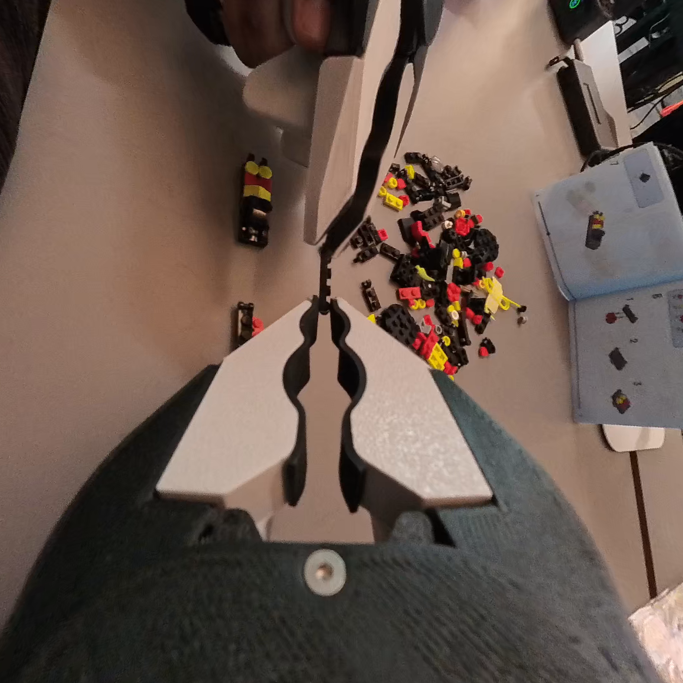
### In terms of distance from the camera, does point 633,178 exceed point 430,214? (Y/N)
Y.

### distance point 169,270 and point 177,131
Approx. 0.082m.

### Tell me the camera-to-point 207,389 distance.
Approx. 0.086m.

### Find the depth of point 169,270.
Approx. 0.175m.

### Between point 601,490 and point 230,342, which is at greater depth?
Point 601,490.

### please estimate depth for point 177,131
Approx. 0.187m.

